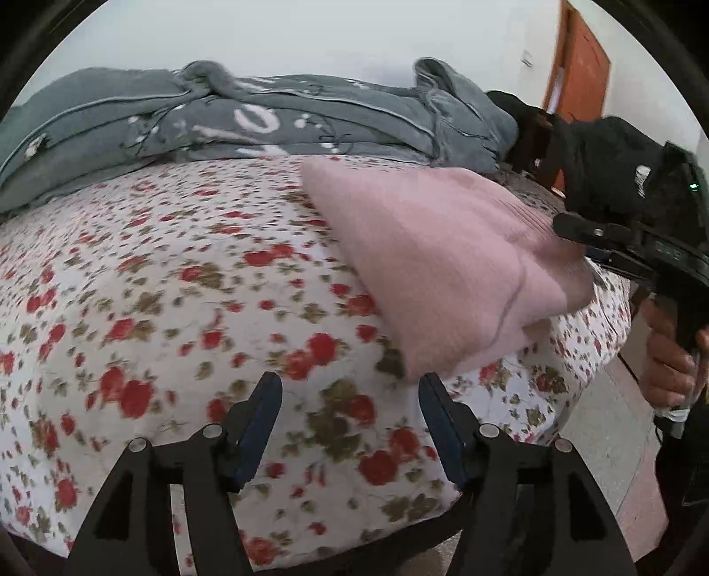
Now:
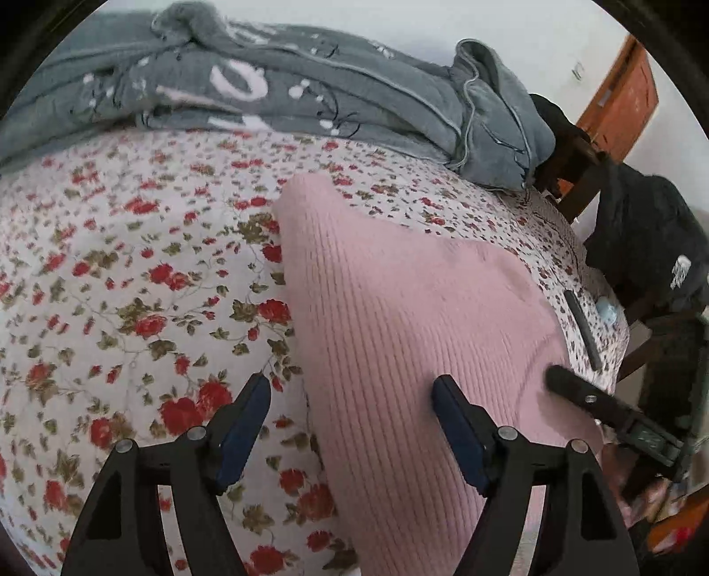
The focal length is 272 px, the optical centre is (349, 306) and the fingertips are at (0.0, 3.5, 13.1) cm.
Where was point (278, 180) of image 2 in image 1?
[301, 177]
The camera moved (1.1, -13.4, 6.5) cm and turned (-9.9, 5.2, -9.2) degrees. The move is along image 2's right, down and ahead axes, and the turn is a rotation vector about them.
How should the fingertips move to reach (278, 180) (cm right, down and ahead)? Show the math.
Same point in image 1: (301, 177)
Lens distortion: too large to triangulate
Depth by eye ≈ 27.8 cm
Right of the camera ≈ -8.1 cm
Down from the camera ≈ -14.3 cm
From the fingertips = (right, down, depth) - fingertips = (-8.1, -14.3, 27.8) - (0.0, 3.5, 13.1) = (-8.1, -17.8, 14.7) cm
Between the fingers? no
